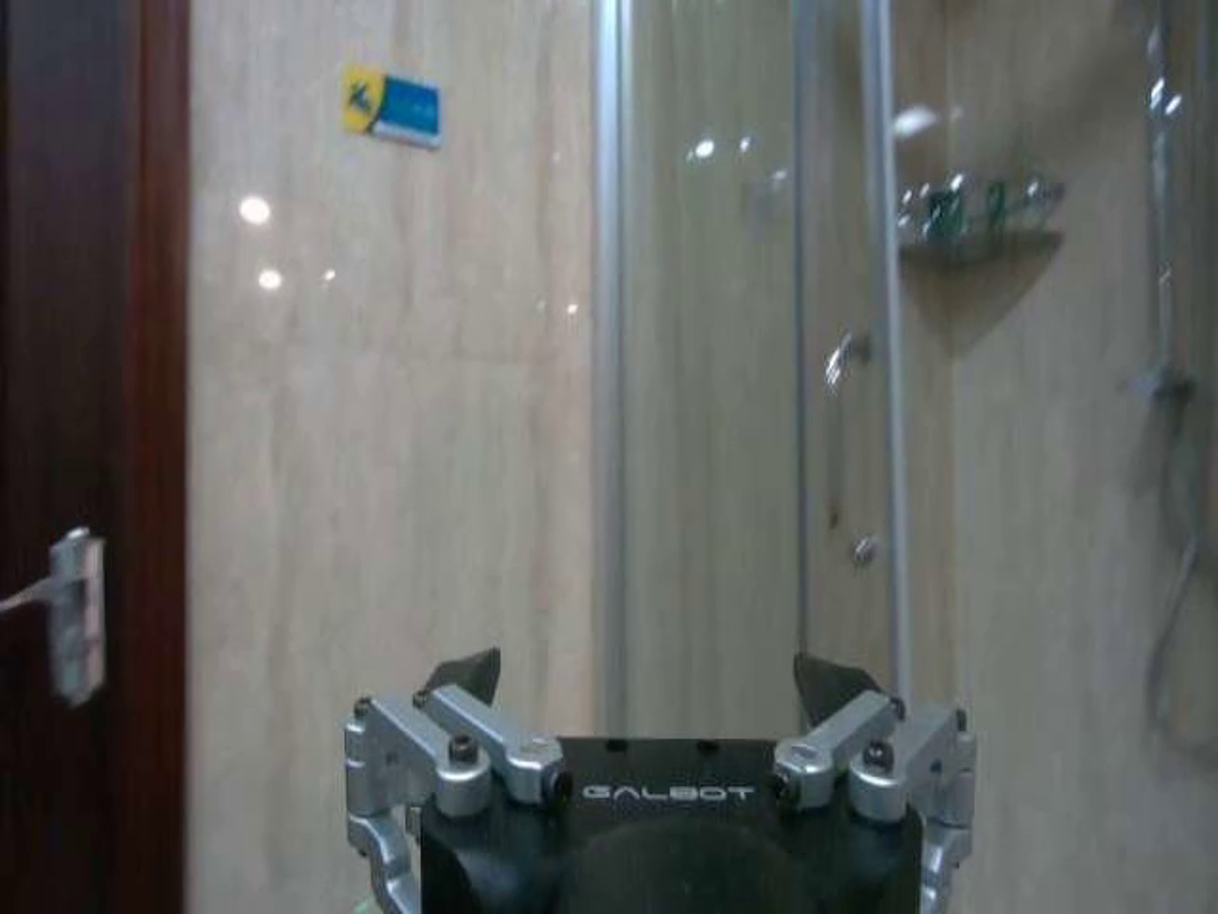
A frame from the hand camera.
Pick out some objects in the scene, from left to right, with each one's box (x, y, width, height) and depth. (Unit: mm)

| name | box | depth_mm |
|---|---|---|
| dark wooden door | [0, 0, 188, 914] | 743 |
| blue and yellow sign | [343, 65, 99, 84] | 807 |
| glass shower door | [607, 0, 284, 737] | 677 |
| glass corner shelf | [896, 175, 168, 93] | 1236 |
| small toiletry bottle | [986, 181, 21, 55] | 1220 |

